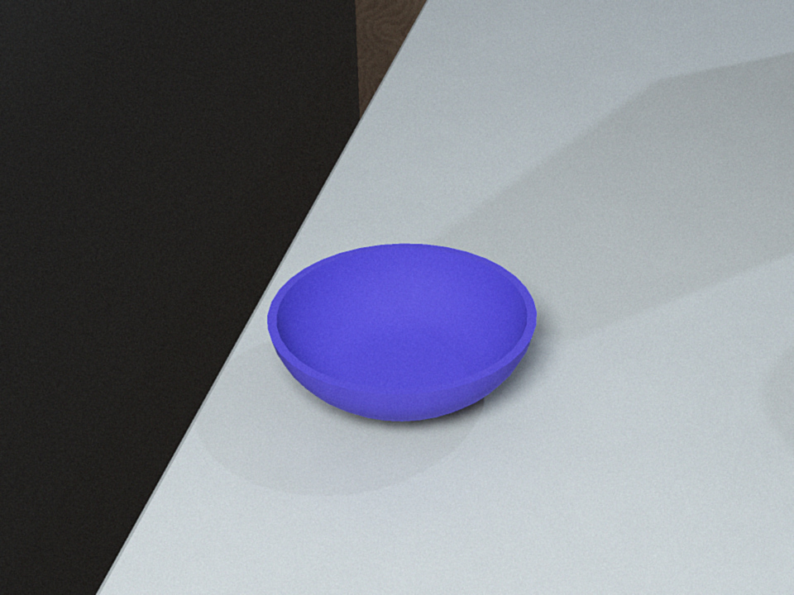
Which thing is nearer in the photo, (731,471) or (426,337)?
(731,471)

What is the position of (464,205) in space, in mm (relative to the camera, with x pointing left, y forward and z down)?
(-26, 602, -36)

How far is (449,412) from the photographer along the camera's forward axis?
1.563 feet

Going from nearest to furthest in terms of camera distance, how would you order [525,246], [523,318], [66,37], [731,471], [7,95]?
[731,471] → [523,318] → [525,246] → [7,95] → [66,37]

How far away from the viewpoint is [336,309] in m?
0.522

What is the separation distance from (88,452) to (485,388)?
34.6cm

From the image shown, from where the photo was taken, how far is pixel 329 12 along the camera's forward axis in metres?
1.108

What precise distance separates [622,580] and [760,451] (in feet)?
0.241

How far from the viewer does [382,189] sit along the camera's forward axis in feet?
2.015

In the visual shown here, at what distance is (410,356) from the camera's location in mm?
512

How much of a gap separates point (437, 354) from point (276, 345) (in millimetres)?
60

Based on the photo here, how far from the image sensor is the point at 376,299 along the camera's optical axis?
528mm

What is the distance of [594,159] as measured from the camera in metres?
0.631

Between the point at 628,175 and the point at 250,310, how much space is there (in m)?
0.426

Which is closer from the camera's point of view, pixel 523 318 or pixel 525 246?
pixel 523 318

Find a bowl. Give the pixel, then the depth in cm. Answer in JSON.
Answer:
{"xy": [402, 329], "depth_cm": 52.4}

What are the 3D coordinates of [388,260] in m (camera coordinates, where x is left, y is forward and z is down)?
(0.003, 0.528, -0.013)

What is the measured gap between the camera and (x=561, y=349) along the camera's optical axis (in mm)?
520
